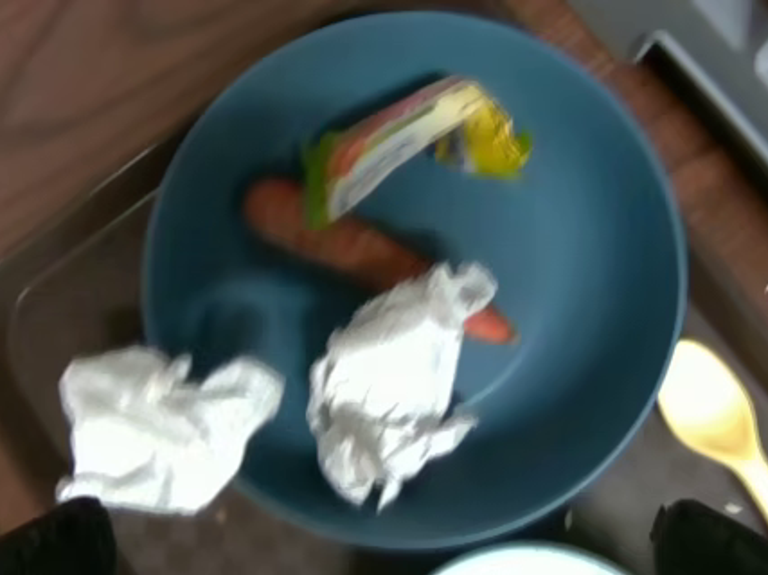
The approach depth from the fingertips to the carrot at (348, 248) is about 6.3 inches.
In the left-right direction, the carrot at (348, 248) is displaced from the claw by 0.5 inches to the left.
